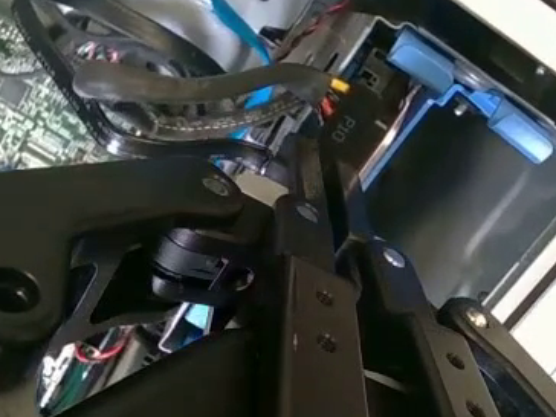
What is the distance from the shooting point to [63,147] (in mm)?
292

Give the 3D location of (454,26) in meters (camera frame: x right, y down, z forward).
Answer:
(0.042, -0.043, 0.141)

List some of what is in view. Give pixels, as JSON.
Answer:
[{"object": "small black disk wire plug", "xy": [338, 129]}]

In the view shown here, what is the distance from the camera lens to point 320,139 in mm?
158

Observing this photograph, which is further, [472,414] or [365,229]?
[365,229]

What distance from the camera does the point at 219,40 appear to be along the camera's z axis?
28.1 cm

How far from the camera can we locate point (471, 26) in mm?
141

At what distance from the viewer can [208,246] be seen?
0.349 ft

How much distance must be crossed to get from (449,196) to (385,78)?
8.5 centimetres

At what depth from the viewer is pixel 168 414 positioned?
7.2cm

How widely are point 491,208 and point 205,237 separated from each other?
11.8 centimetres

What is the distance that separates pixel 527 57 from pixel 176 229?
94 millimetres

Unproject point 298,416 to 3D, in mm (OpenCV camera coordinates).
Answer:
(2, 24, 70)

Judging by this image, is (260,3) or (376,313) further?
(260,3)

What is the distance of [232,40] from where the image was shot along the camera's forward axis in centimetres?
28.1

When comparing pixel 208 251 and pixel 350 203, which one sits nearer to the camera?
pixel 208 251

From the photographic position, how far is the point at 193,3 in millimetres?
277
